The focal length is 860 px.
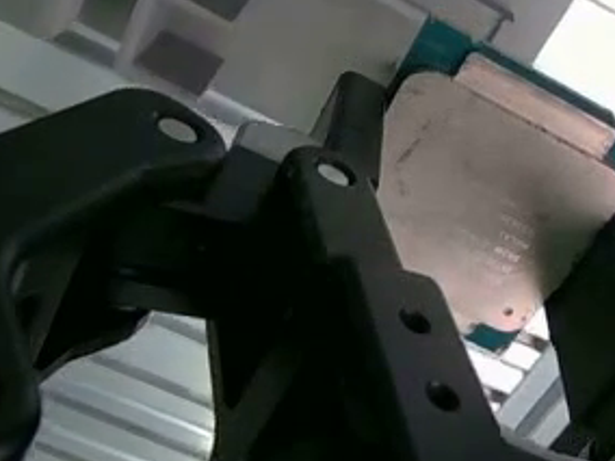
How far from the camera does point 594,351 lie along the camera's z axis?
0.445ft

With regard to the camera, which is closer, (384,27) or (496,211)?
(496,211)

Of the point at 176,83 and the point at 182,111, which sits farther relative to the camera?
the point at 176,83

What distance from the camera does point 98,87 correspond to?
37.6 cm

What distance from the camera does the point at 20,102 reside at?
386 mm

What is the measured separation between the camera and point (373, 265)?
3.73 inches

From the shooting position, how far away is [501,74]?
135 millimetres

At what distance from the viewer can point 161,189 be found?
103mm

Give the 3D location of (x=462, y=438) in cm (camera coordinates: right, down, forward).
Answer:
(1.4, 1.8, 7.5)

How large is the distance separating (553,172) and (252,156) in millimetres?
53

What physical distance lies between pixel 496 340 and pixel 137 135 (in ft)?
0.28

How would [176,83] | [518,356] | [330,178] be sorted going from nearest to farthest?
[330,178] → [176,83] → [518,356]

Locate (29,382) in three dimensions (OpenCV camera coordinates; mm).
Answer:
(-21, 12, 70)

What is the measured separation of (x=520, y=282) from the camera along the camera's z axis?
6.05 inches

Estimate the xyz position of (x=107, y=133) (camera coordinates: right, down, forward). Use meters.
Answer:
(-0.023, -0.011, 0.104)

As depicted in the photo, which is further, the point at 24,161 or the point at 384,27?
the point at 384,27

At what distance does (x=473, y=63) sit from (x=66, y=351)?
0.07 metres

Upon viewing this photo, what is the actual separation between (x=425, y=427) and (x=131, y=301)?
1.83 inches

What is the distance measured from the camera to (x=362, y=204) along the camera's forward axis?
0.354 ft

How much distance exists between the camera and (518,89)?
0.14 m

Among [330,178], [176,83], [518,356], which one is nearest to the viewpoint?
[330,178]

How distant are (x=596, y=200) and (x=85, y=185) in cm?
8.7

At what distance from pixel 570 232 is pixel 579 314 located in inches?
0.57
